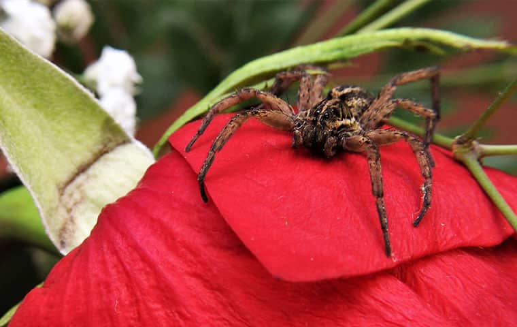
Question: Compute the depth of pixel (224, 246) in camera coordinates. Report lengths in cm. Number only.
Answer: 11.0

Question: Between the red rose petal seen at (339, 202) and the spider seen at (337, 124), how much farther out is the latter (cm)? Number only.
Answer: 2.7

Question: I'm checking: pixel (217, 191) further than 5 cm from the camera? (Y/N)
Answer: Y

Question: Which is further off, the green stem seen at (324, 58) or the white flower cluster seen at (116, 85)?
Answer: white flower cluster

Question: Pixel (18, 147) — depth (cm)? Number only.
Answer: 12.1

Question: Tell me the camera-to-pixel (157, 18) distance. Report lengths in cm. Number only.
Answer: 21.5

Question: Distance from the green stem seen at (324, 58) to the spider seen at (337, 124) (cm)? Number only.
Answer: 1.1

